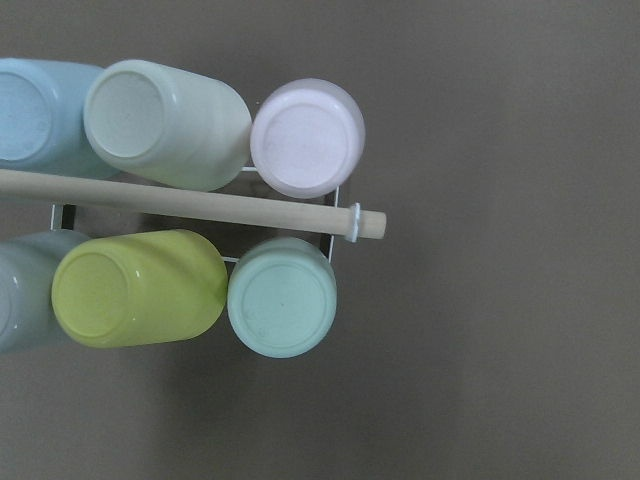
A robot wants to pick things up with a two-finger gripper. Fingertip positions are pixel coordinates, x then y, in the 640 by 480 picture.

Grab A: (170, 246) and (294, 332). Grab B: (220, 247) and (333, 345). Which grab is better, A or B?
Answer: B

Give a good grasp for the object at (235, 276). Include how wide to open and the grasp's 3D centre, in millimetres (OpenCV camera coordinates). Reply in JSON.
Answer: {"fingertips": [[214, 285], [349, 300]], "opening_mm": 79, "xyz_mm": [-22, 29, 270]}

